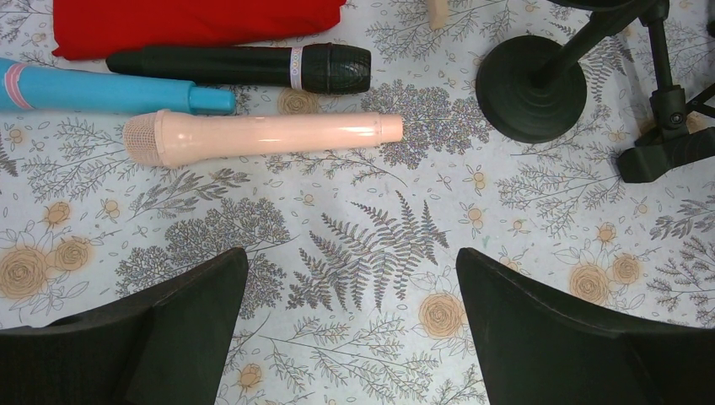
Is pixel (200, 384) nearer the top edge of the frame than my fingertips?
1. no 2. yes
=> 1
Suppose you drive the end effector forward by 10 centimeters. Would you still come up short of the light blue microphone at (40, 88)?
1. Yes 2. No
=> 1
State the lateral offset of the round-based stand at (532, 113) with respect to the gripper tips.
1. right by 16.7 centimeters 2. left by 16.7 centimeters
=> 1
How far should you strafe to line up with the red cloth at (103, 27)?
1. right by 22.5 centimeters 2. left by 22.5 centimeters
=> 2
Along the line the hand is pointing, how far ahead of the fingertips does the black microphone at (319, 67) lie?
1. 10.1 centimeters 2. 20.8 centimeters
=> 2
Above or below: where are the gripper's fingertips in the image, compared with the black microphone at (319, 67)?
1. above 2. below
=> 2
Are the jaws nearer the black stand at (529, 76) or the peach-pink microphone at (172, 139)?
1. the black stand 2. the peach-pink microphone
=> 2
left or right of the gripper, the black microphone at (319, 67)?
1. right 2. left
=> 2
